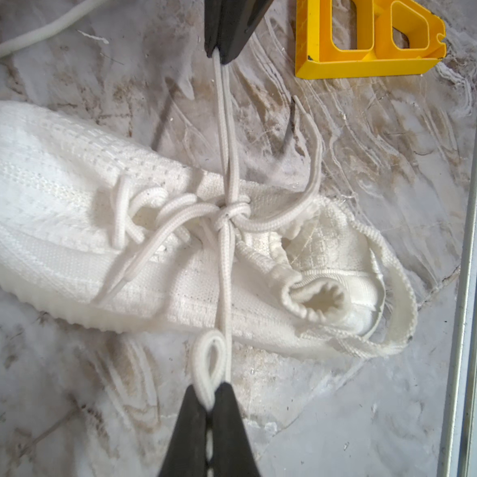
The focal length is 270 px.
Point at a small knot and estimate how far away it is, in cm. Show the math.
Pixel: (240, 208)
Edge pixels: (212, 222), (249, 205)
Span in pixels = √((249 − 212)² + (222 − 205)²) = 41 px
Real span ≈ 1.6 cm
Distance from the camera = focal length × real span ÷ span in pixels = 270 × 1.6 ÷ 41 = 10.5 cm
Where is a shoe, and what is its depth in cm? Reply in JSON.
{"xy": [47, 198], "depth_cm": 11.9}
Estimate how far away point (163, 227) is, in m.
0.111
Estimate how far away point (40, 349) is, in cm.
14.2
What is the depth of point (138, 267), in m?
0.113
